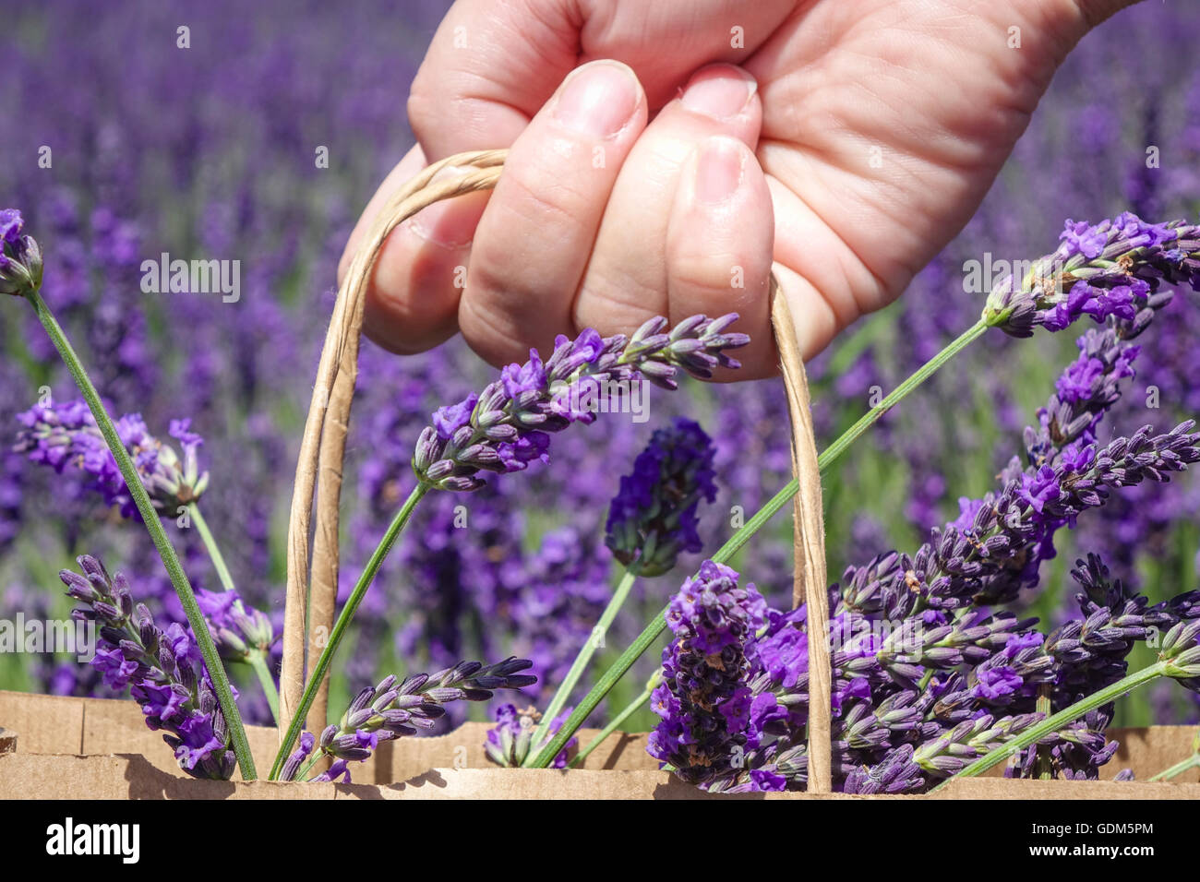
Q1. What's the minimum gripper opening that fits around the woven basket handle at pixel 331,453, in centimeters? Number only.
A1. 8

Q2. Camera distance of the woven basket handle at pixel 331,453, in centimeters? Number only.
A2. 25

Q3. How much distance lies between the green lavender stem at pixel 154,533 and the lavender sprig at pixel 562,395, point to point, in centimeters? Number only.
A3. 6

